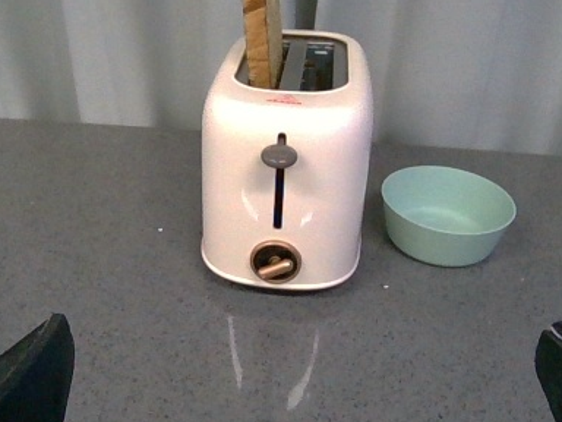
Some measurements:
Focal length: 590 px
How far is the bread slice in front of your fingers, counting only the gripper's forward direction? A rough figure will do. The bread slice is 15 inches ahead.
What's the fingertip-to-target distance if the target is the toaster? A rough figure will do. About 12 inches from the toaster.
